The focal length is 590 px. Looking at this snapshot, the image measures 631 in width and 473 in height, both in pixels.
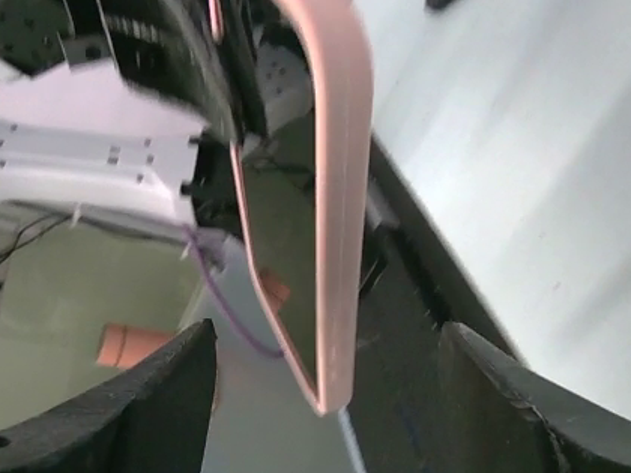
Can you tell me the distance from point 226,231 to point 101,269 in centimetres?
86.5

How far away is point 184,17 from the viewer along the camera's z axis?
0.573 ft

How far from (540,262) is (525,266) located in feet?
0.039

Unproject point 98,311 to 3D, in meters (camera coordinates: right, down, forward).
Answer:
(-0.488, 0.170, 1.326)

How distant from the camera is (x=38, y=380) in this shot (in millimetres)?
1390

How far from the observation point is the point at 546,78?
0.372m

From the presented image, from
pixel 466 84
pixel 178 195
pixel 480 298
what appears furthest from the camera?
pixel 178 195

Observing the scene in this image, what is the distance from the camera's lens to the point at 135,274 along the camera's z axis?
1.291m

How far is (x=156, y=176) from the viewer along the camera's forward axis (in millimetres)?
484

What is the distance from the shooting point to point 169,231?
33.36 inches

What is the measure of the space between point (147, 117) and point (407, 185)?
438 millimetres

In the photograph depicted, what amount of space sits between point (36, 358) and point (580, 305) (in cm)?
134.1

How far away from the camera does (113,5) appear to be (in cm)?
20.8

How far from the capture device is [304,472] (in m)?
0.512

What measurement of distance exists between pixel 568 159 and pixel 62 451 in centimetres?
32.7

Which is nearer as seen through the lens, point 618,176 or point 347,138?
point 347,138

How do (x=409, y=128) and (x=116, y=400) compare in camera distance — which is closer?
(x=116, y=400)

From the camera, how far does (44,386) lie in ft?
4.596

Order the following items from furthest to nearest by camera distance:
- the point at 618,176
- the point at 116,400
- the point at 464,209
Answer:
the point at 464,209 > the point at 618,176 > the point at 116,400

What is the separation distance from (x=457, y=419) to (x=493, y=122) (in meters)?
0.322

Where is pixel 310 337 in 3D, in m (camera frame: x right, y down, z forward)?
(-0.002, 0.032, 0.184)

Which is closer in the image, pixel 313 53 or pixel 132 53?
pixel 313 53

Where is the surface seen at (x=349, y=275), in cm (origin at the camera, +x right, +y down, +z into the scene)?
(0.9, 1.0, 15.3)
